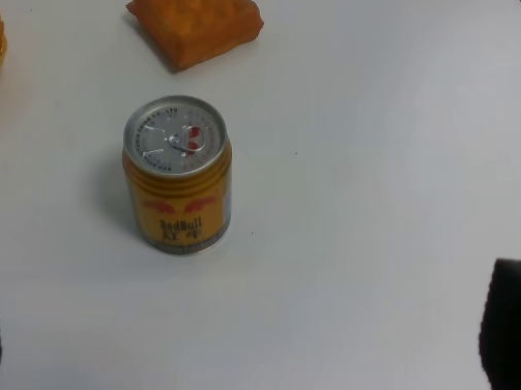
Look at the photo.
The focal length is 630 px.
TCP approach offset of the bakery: 39.9 cm
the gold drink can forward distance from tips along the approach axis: 21.5 cm
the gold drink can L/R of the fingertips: Left
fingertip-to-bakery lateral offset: Left: 1.9 cm
